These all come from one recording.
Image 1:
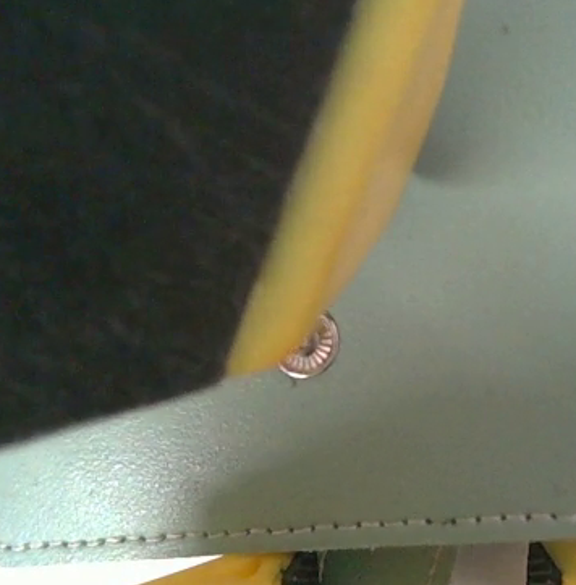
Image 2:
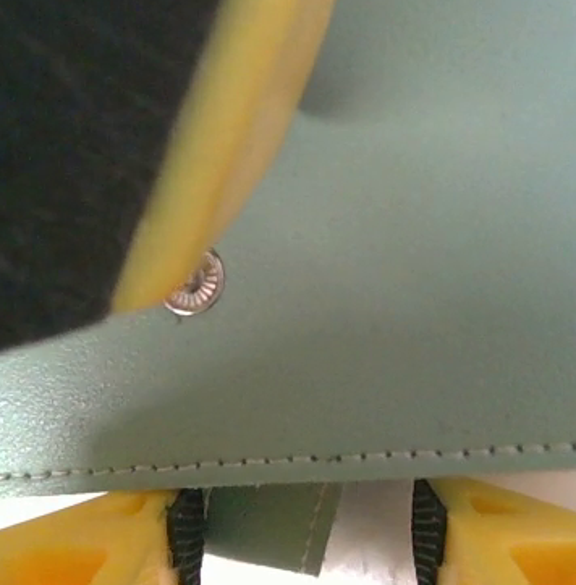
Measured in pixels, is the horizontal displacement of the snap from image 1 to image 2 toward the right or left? left
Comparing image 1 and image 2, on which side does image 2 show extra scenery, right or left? right
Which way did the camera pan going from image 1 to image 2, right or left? right
